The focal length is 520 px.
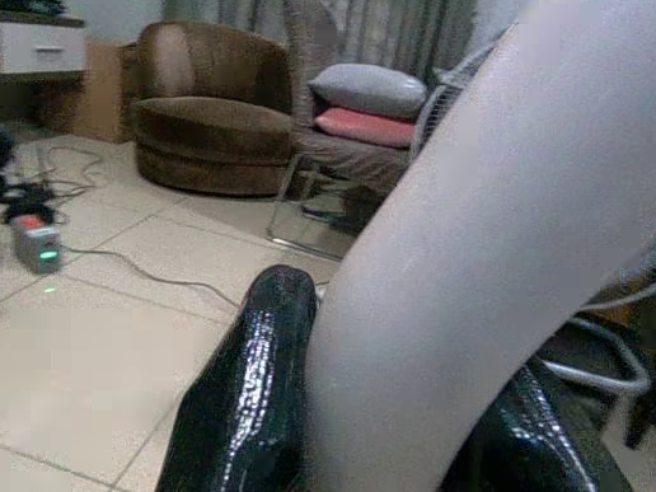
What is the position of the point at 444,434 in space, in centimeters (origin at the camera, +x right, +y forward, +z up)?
(1.4, 6.3, -2.3)

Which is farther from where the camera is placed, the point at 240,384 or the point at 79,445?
the point at 79,445

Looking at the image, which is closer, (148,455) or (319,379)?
(319,379)

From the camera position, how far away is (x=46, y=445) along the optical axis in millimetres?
834

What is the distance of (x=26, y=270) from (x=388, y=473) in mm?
1425

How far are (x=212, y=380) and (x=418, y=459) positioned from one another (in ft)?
0.089

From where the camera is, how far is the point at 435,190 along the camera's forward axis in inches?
2.35

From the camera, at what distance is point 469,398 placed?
0.061m

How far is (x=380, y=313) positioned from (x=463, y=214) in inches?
0.59

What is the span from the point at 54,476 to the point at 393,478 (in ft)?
2.990

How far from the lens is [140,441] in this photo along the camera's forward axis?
87.2 cm

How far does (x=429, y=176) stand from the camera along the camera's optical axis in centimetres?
6.1

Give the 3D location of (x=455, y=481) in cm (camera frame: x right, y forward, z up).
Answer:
(1.7, 6.8, -3.1)

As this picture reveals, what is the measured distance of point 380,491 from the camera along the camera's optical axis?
66mm

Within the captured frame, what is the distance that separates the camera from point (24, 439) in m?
0.835

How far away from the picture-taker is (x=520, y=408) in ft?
0.206

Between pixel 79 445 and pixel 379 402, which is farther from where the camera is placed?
pixel 79 445

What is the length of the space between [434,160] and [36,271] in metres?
1.416

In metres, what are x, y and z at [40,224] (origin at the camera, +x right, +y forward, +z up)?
(-0.747, 1.308, 0.056)

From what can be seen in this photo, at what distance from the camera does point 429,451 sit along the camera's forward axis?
0.063 metres
